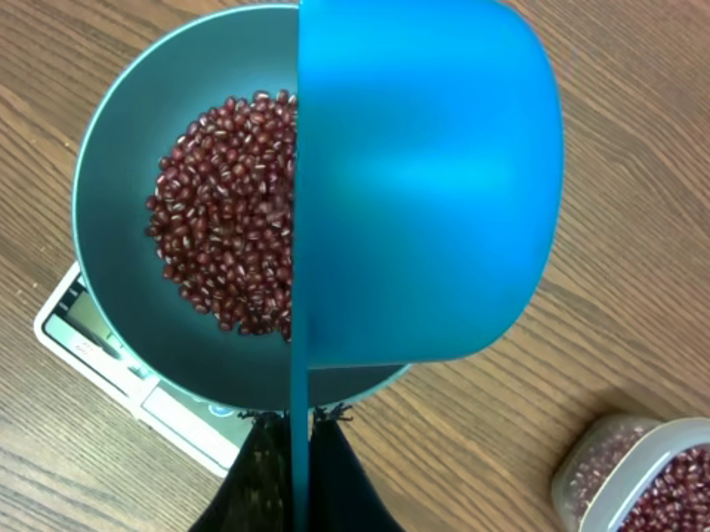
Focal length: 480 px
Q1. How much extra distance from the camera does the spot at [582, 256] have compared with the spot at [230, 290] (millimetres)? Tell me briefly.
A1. 83 millimeters, approximately.

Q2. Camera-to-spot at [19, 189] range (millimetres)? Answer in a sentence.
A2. The camera is 269 millimeters from the spot at [19, 189].

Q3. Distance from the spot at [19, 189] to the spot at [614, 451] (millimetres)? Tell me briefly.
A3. roughly 387 millimeters

